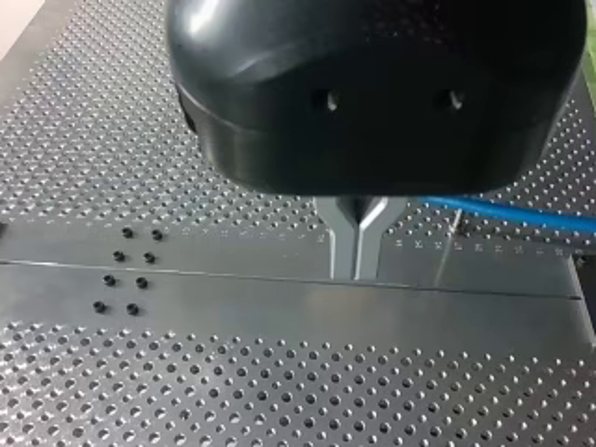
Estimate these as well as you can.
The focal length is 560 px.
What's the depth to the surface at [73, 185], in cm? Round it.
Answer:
Around 63 cm.
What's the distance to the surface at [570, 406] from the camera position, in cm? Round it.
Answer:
46 cm.
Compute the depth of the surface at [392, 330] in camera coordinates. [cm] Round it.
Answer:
It's roughly 51 cm from the lens.
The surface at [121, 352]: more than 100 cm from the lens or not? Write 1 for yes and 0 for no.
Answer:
0
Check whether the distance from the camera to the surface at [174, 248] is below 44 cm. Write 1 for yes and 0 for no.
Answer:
0
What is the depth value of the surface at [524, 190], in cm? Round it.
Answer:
62 cm, roughly.
